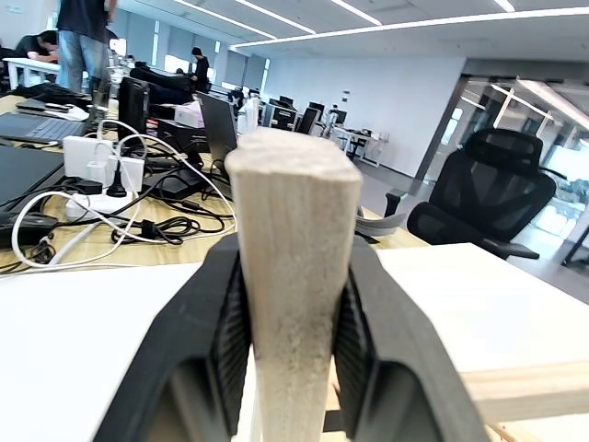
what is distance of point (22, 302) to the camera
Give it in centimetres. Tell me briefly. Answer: Close to 30.5 cm.
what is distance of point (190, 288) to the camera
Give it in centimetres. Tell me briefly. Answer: Close to 6.4 cm.
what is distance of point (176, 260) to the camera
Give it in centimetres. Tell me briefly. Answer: Close to 45.3 cm.
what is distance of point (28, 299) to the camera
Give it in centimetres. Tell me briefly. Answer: Close to 31.0 cm.
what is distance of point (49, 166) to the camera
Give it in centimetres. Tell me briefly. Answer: Close to 58.0 cm.
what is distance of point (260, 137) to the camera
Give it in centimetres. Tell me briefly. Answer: Close to 7.0 cm.
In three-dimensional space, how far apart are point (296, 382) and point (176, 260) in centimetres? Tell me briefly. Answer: Straight line: 41.7 cm.
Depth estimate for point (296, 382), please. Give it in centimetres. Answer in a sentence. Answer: Its depth is about 8.2 cm.
